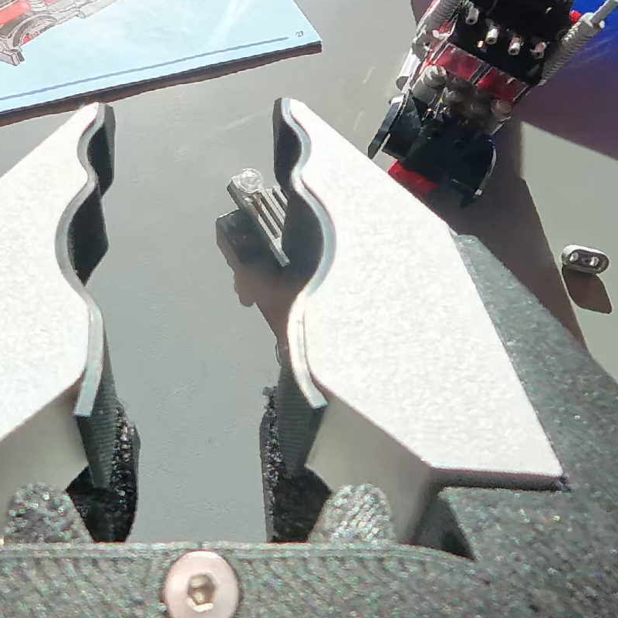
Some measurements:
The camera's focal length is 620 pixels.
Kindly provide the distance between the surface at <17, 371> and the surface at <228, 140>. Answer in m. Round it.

Around 0.15 m.

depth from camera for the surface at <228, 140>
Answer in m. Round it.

It's about 0.21 m away.

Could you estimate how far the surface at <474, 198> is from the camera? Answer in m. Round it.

Looks like 0.22 m.

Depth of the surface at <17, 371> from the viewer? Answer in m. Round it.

It's 0.07 m away.

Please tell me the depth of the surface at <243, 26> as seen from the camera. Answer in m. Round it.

The surface at <243, 26> sits about 0.23 m away.

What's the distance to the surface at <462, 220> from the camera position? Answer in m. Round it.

0.23 m, roughly.

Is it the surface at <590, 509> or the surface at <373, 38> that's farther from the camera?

The surface at <373, 38> is deeper.

